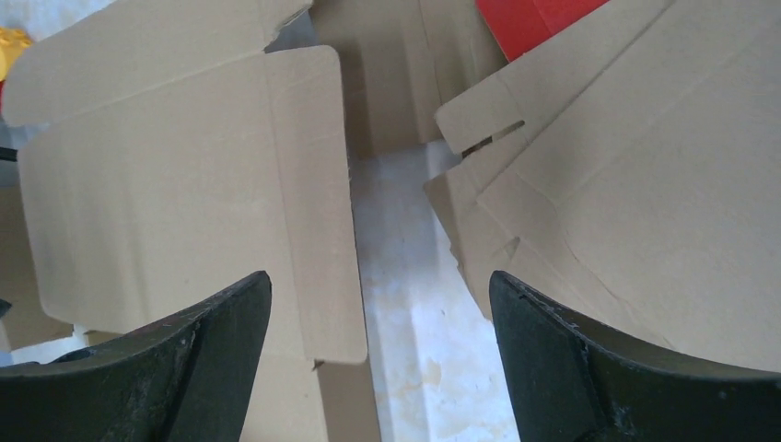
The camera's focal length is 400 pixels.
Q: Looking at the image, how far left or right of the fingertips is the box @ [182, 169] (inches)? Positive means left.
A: 5.3
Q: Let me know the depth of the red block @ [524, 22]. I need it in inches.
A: 7.4
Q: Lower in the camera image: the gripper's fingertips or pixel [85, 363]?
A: pixel [85, 363]
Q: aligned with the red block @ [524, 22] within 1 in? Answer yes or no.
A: no
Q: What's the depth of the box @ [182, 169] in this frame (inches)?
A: 10.3
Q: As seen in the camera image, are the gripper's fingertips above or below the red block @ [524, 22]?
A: below
